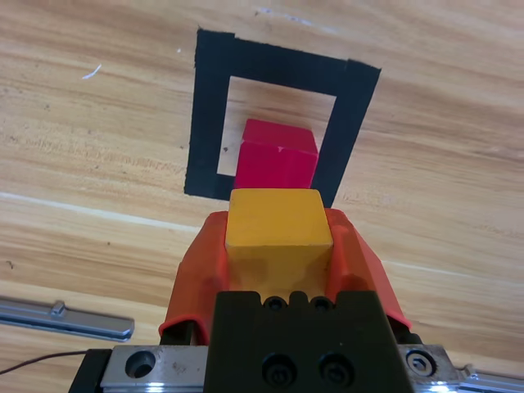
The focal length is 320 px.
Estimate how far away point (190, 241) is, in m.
0.244
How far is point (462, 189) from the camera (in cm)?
21.4
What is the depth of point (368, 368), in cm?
6.4
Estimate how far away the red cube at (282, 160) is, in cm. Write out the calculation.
Real size ≈ 4.0 cm
Edge pixels: (239, 153), (316, 166)
Size in pixels = √((316 - 239)² + (166 - 153)²) = 78 px
Distance = focal length · real size / size in pixels = 320 · 4.0 / 78 = 16.4 cm
